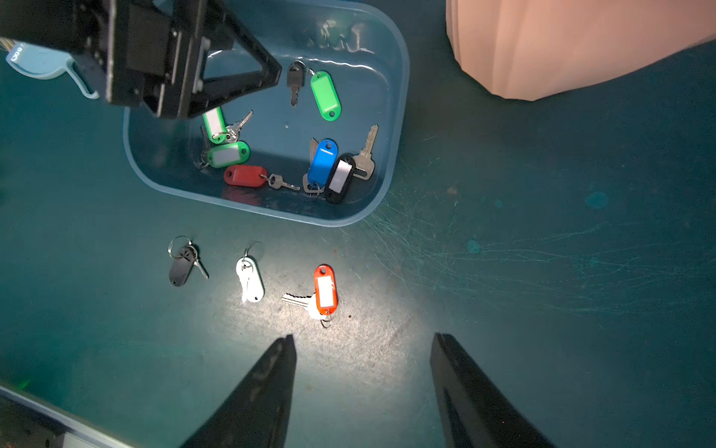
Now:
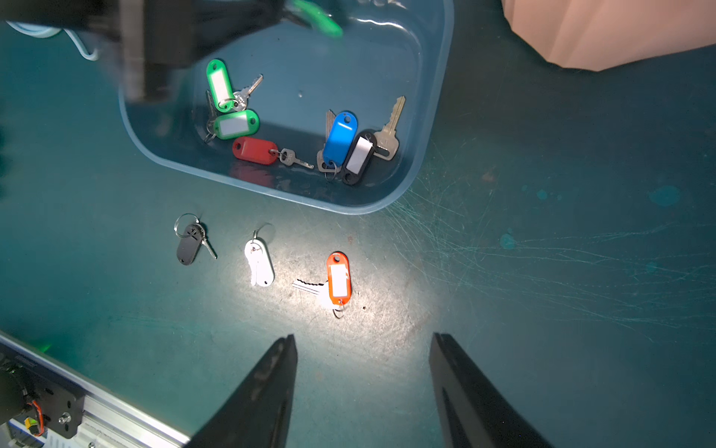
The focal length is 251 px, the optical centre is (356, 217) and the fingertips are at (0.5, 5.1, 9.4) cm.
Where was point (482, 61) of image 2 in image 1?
[440, 94]
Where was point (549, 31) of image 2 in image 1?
[487, 69]
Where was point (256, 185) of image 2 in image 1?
[247, 205]
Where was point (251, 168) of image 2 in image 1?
[242, 192]
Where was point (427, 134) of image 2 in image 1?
[395, 154]
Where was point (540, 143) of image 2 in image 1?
[493, 160]
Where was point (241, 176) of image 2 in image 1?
[233, 198]
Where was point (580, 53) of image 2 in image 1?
[513, 86]
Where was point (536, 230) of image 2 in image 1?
[496, 235]
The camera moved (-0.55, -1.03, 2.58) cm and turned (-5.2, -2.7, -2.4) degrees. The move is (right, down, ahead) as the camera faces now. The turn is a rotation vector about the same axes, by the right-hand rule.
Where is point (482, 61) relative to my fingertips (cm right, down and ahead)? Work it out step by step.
In image 1: (440, 94)
Lens distortion: small, but non-square pixels can throw off triangulation
Depth ≈ 21.0 cm
Right of the camera ≈ 10.6 cm
Down from the camera ≈ -12.1 cm
Offset = (right, down, depth) - fingertips = (10.6, -12.1, 21.0) - (0.5, 5.1, 9.4) = (10.1, -17.2, 11.6) cm
Between the fingers? no
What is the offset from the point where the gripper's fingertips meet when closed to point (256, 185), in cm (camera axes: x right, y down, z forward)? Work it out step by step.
In image 1: (247, 205)
Lens distortion: small
Without the rotation = (247, 205) rotated by (5.2, 2.7, 2.4) degrees = (261, 178)
Disparity in y = 178 - 185 = -7 px, too small to triangulate
Depth ≈ 18.6 cm
Right of the camera ≈ -7.4 cm
Down from the camera ≈ -2.2 cm
Offset = (right, down, depth) - fingertips = (-7.4, -2.2, 18.6) - (0.5, 5.1, 9.4) = (-7.9, -7.3, 9.2) cm
Between the fingers? no
